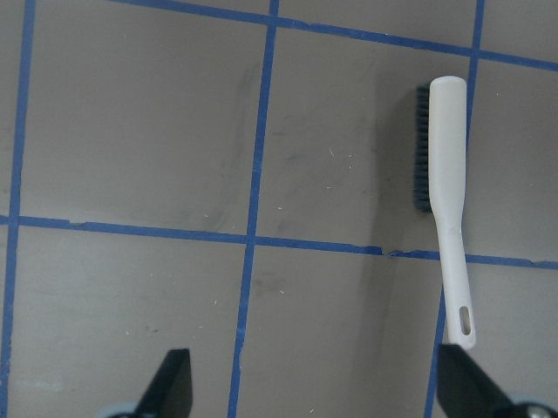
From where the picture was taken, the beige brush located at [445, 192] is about 16 inches away.
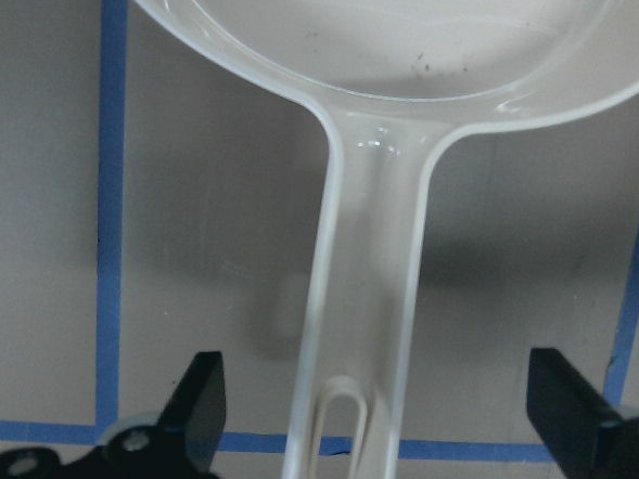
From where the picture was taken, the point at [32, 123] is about 8 inches away.
